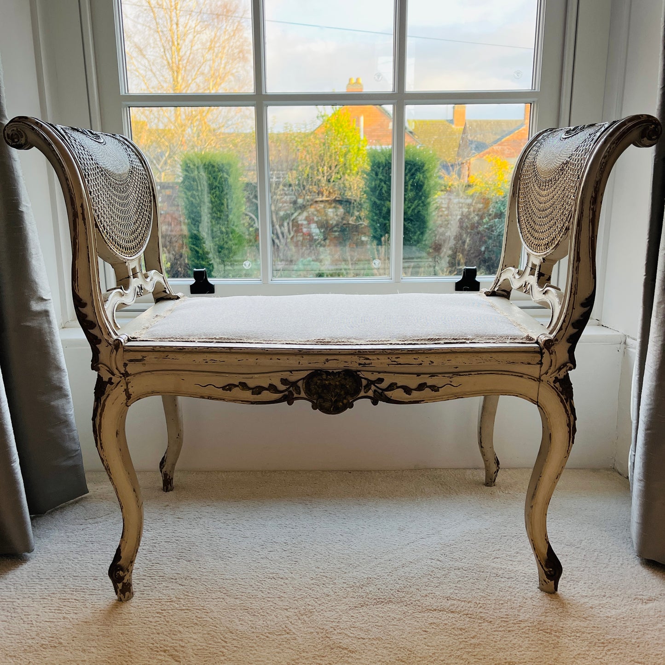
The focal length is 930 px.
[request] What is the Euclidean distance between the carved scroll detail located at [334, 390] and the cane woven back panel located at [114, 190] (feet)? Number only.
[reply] 1.6
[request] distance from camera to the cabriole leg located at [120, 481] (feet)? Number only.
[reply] 4.7
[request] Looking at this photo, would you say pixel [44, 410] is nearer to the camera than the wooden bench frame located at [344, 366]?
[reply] no
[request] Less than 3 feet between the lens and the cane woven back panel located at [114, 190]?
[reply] no
